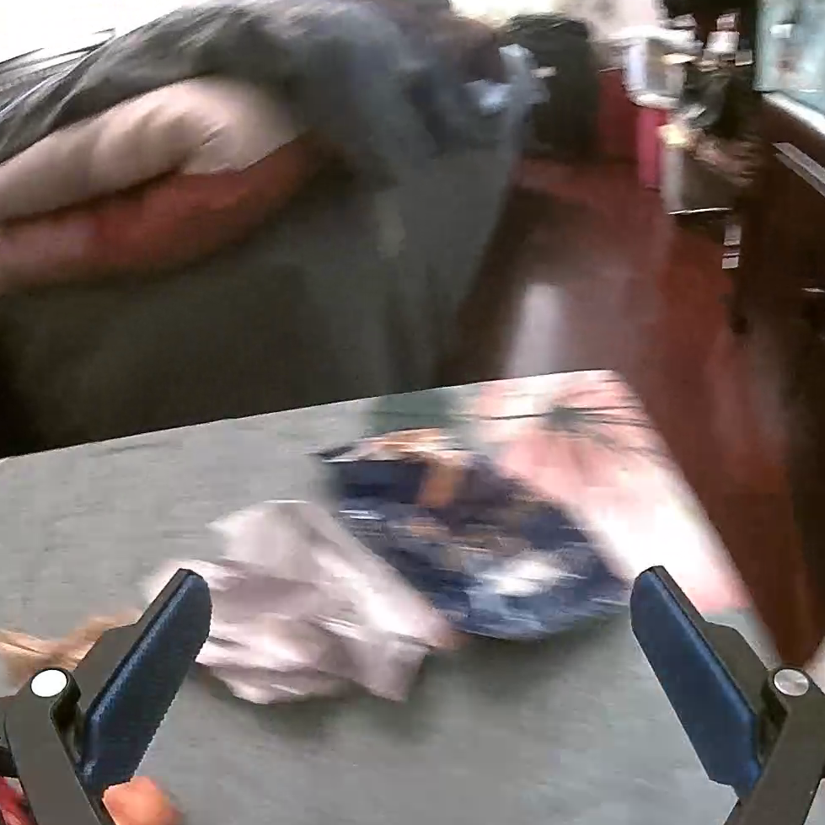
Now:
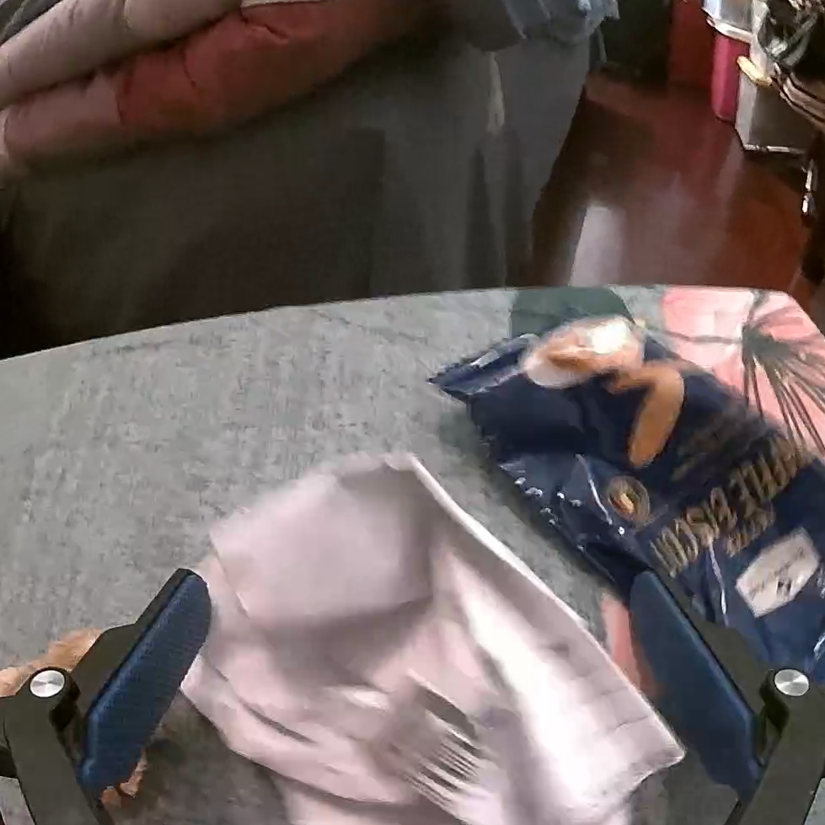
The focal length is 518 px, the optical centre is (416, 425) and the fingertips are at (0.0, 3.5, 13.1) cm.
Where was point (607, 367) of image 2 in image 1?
[414, 450]
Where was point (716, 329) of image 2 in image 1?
[527, 407]
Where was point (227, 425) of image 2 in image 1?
[186, 499]
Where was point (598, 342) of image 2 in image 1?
[412, 435]
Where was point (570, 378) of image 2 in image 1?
[394, 457]
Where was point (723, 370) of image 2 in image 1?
[524, 438]
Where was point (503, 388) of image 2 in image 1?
[357, 464]
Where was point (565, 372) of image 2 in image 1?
[392, 454]
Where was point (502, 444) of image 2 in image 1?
[352, 497]
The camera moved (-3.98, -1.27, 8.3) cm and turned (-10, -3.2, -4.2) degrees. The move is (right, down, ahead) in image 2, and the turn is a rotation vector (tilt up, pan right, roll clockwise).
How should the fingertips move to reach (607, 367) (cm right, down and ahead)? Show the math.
Match in image 1: (414, 450)
Lens distortion: small
With the camera's turn undone = (414, 450) rotated by (10, 3.2, 4.2) degrees = (445, 360)
Disparity in x = 445 - 607 = -162 px
Pixels from centre = 445 - 416 = 29 px
Depth = (focal length * move right - pixels from centre * move ahead) / disparity = (518 * (-3.98) - 29 * 8.3) / (-162) = (-2061.64 - 240.7) / (-162) = -2302.34 / (-162) = 14.2 cm
Right of the camera ≈ 5.5 cm
Down from the camera ≈ -1.7 cm
From the fingertips = (right, down, depth) - fingertips = (5.5, -1.7, 14.2) - (0.0, 3.5, 13.1) = (5.5, -5.2, 1.1) cm
Between the fingers? no
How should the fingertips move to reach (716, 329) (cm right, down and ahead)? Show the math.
Match in image 1: (527, 407)
Lens distortion: too large to triangulate
Depth ≈ 16.9 cm
Right of the camera ≈ 11.3 cm
Down from the camera ≈ -3.6 cm
From the fingertips = (right, down, depth) - fingertips = (11.3, -3.6, 16.9) - (0.0, 3.5, 13.1) = (11.3, -7.1, 3.8) cm
Between the fingers? no
